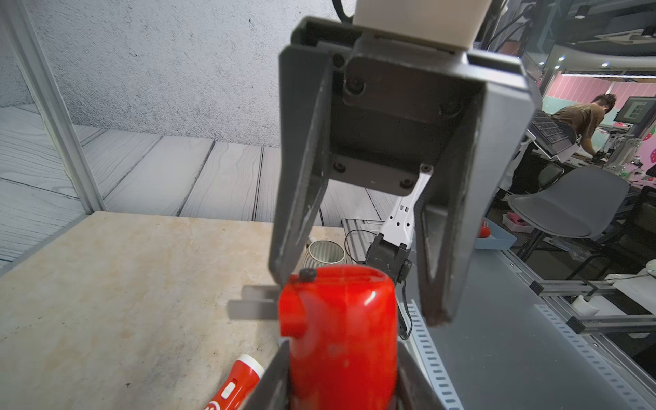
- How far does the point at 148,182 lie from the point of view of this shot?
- About 634 millimeters.
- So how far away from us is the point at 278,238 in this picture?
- About 79 millimeters.
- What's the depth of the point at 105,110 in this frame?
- About 550 millimeters.
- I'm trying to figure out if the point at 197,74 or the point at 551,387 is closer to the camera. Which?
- The point at 551,387.
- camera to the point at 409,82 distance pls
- About 91 millimeters.
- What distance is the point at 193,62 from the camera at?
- About 535 millimeters.
